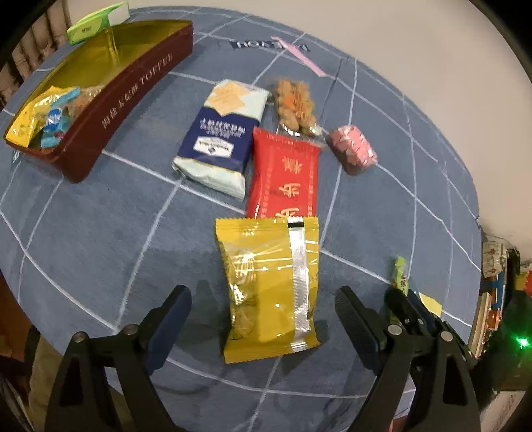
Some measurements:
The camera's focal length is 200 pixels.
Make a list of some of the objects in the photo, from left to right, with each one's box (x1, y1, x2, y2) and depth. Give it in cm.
blue white snack packet: [172, 79, 269, 200]; 14.1 cm
yellow snack packet: [216, 217, 320, 363]; 12.8 cm
red snack packet: [246, 127, 320, 218]; 14.8 cm
clear nut packet: [274, 79, 322, 138]; 17.0 cm
pink wrapped candy: [330, 125, 377, 173]; 17.1 cm

